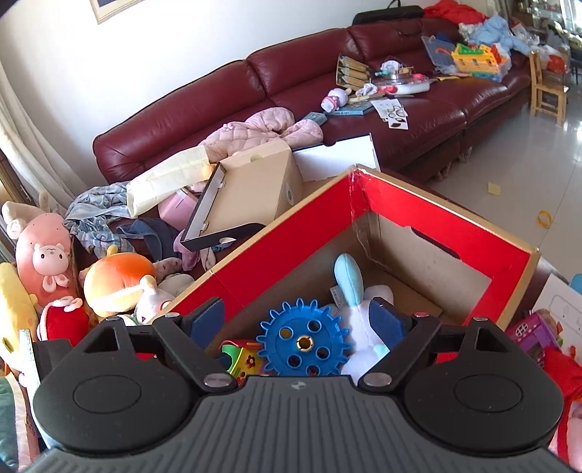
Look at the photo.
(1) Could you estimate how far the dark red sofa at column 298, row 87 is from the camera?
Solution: It's roughly 131.5 cm from the lens.
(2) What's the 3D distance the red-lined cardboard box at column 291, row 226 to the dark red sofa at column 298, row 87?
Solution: Approximately 125.4 cm.
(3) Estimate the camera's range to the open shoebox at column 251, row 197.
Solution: Its depth is about 63.2 cm.
